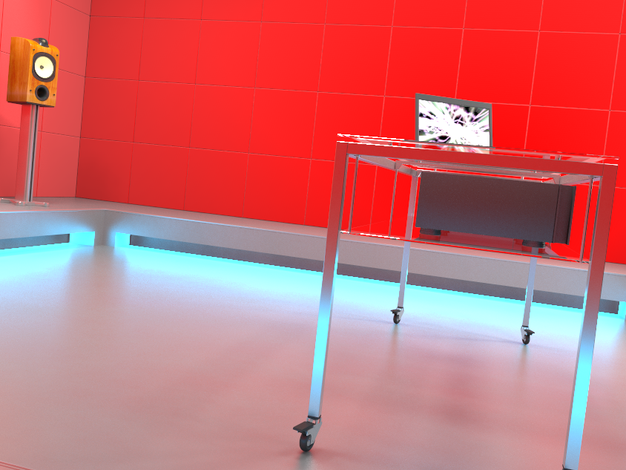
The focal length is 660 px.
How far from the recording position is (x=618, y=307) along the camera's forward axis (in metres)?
3.89

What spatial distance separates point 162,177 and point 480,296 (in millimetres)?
2666

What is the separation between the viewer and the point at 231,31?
5.02 m

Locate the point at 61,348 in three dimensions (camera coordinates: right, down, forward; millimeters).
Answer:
(-769, 347, 1993)

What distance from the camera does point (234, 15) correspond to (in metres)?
5.01

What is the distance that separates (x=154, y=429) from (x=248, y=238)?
2795mm

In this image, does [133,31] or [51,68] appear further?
[133,31]

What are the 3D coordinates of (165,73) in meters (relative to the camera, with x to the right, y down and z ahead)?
(-1.18, -1.28, 5.18)

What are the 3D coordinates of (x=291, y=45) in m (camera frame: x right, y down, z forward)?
(-0.16, -1.42, 4.91)

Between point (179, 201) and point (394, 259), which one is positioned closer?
point (394, 259)

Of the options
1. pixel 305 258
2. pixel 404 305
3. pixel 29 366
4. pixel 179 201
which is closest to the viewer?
pixel 29 366

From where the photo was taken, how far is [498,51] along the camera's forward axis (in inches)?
179

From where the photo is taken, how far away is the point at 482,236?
1.86 meters

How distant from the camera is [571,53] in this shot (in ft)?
14.5

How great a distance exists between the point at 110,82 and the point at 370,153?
4.44 meters

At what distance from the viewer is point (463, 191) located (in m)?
1.64

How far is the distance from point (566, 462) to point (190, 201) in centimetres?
419

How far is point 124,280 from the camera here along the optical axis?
326 cm

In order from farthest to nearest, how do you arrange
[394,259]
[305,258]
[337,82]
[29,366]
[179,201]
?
1. [179,201]
2. [337,82]
3. [305,258]
4. [394,259]
5. [29,366]

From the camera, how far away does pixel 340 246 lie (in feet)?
13.4

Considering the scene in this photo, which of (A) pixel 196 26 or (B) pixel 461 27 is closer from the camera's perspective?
(B) pixel 461 27

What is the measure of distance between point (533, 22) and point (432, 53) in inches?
27.2

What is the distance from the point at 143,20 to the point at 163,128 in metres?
0.89
